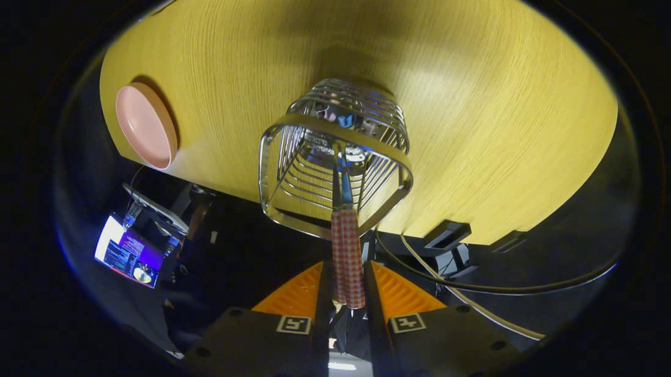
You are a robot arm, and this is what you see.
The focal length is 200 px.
Does the gap between the lens and the point at x=336, y=61 exceed 20 centimetres?
no

Is the dark bracket at pixel x=448, y=234 less than 20 centimetres out from the lens?
no

How far back from the lens is the point at x=217, y=129? Reply in plain English.
The point at x=217, y=129 appears at a camera distance of 21.4 centimetres.

